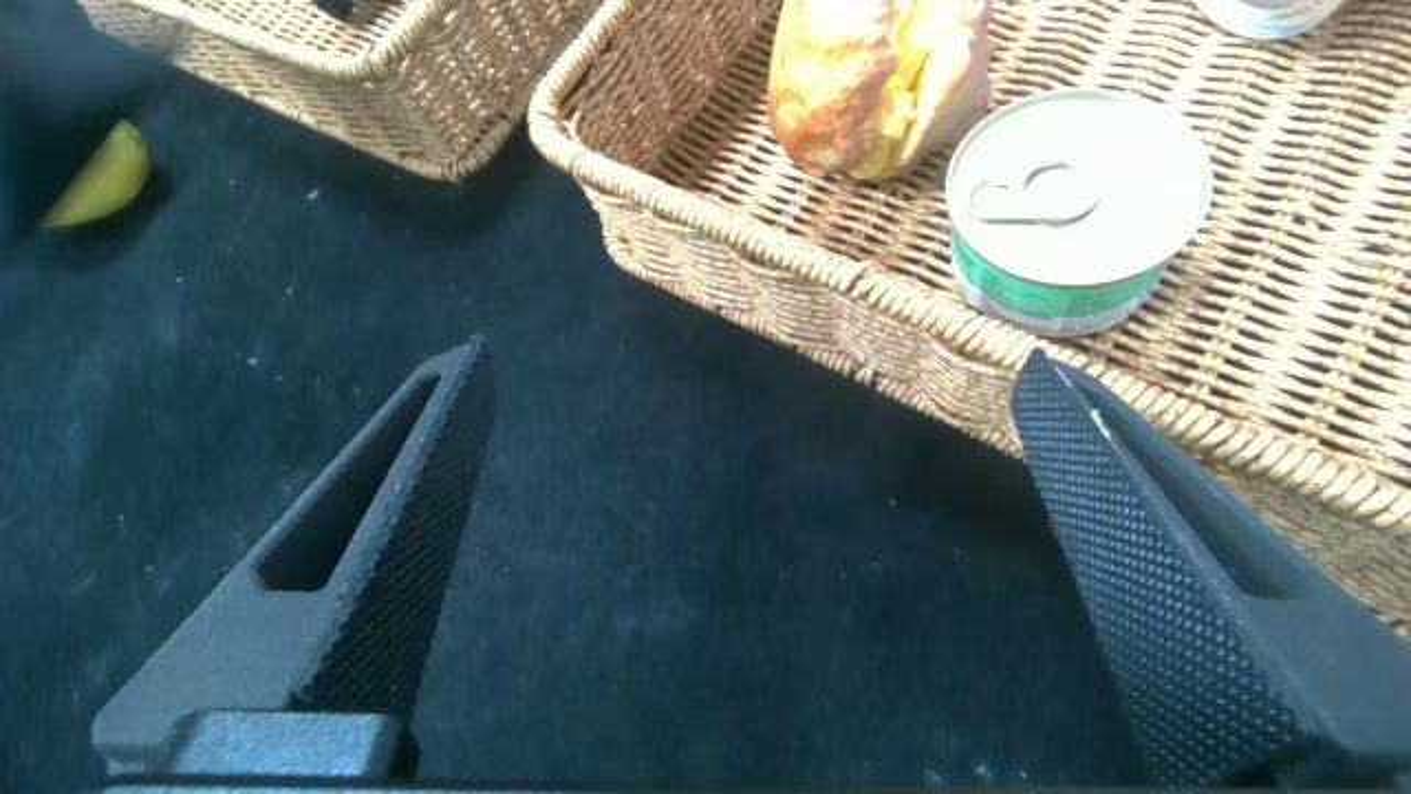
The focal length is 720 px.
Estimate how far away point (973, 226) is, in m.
0.203
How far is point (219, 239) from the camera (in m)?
0.367
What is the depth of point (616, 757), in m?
0.215
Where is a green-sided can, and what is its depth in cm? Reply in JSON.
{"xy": [1081, 177], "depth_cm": 19.9}
